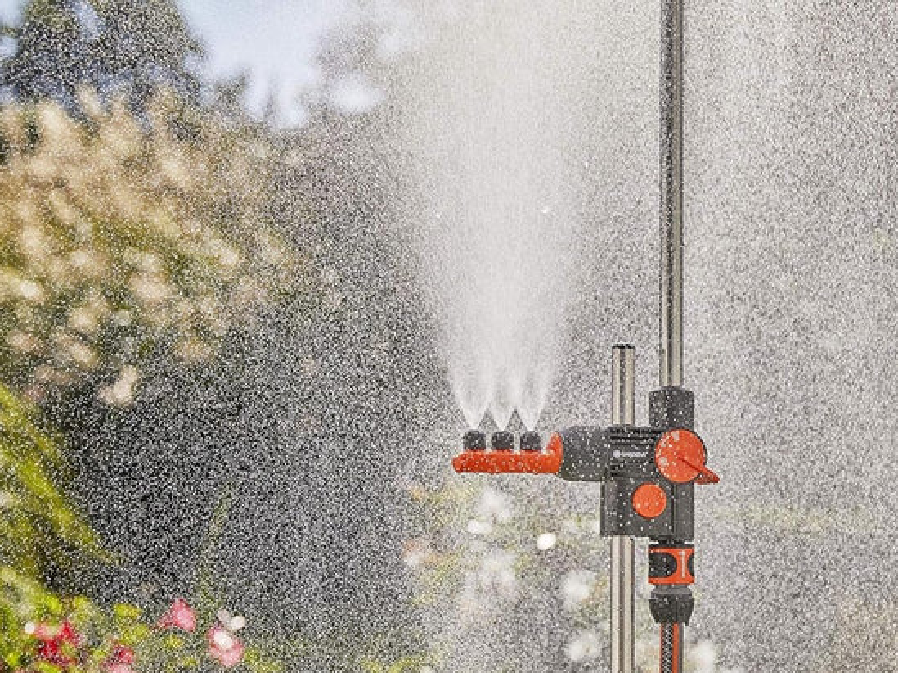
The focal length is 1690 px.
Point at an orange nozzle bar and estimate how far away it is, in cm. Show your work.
Location: (512, 460)
Edge pixels: (453, 464), (561, 457)
Apparent span = sqrt((561 - 453)**2 + (464 - 457)**2) = 108 px
Actual span ~ 8.0 cm
Depth = focal length * actual span / apparent span = 1690 * 8.0 / 108 = 125.2 cm
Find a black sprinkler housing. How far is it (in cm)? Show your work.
Location: (635, 470)
Edge pixels: (625, 426), (651, 537)
Apparent span = sqrt((651 - 625)**2 + (537 - 426)**2) = 114 px
Actual span ~ 8.4 cm
Depth = focal length * actual span / apparent span = 1690 * 8.4 / 114 = 124.5 cm
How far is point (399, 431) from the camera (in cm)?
150.4
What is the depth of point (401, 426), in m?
1.50
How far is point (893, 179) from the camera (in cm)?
150.6
